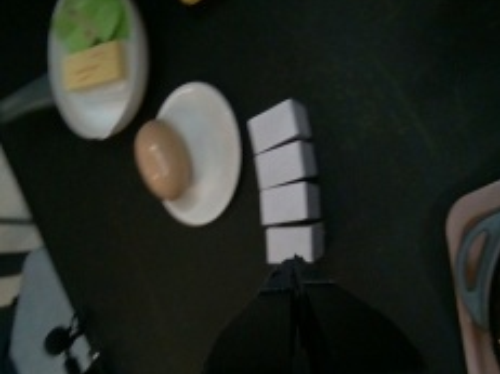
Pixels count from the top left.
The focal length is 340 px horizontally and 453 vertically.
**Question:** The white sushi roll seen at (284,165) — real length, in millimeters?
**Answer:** 50mm

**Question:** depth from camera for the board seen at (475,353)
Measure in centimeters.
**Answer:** 25.0cm

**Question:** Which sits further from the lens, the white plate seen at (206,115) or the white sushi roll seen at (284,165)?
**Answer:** the white plate

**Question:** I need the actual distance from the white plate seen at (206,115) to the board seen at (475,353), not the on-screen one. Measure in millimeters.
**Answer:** 277mm

